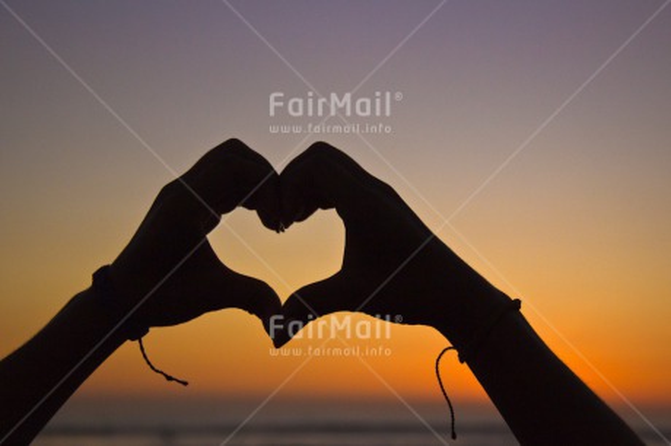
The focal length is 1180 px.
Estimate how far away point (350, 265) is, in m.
0.957
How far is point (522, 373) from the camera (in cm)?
83.6
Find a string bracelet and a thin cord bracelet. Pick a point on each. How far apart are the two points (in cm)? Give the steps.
String bracelet: pixel (124, 317), depth ≈ 95.3 cm
Thin cord bracelet: pixel (473, 351), depth ≈ 87.7 cm
Gap in the image plane ≈ 27.3 cm
Depth gap = 95.3 - 87.7 = 7.6 cm
Distance = sqrt(gap in the image plane^2 + depth gap^2) = sqrt(27.3^2 + 7.6^2) = 28.3 cm
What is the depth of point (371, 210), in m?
0.913
